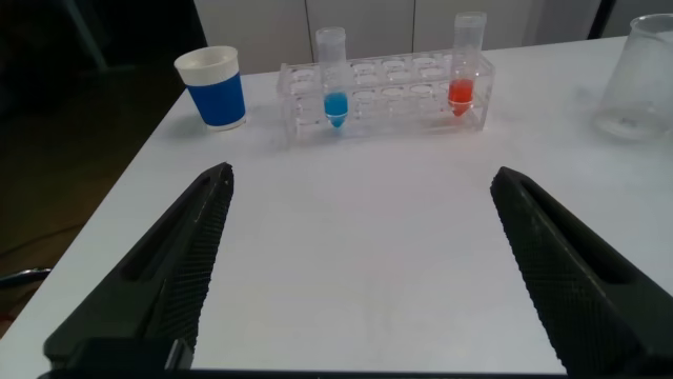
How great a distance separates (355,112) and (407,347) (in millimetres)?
265

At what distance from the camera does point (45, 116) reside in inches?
94.39

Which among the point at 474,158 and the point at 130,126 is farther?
the point at 130,126

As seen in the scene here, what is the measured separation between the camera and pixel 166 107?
7.601 ft

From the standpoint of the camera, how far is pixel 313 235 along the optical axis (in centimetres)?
30.4

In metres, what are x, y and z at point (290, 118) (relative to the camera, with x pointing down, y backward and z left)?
(-0.082, -0.401, 0.047)

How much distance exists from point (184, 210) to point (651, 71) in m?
0.436

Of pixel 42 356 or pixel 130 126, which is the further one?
pixel 130 126

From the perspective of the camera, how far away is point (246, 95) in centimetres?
54.4

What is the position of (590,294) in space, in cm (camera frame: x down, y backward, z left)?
(2.2, -6.9, -5.3)

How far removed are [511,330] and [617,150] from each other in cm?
26.0

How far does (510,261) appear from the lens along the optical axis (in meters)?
0.263

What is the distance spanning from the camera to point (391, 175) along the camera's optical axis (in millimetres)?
356

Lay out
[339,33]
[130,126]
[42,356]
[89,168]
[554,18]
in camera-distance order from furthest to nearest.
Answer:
[130,126] → [89,168] → [554,18] → [339,33] → [42,356]

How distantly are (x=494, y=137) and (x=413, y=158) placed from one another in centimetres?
10.2

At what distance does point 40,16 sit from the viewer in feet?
8.430

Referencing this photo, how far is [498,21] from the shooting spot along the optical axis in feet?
3.541

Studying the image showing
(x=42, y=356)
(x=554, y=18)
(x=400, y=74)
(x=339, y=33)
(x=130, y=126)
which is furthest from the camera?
(x=130, y=126)

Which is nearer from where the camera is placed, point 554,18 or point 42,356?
point 42,356

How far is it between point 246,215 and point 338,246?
101 mm

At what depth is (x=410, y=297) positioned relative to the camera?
24.8cm

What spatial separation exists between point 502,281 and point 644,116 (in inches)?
10.33

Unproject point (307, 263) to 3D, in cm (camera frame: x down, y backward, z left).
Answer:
(6.2, -28.1, 1.9)
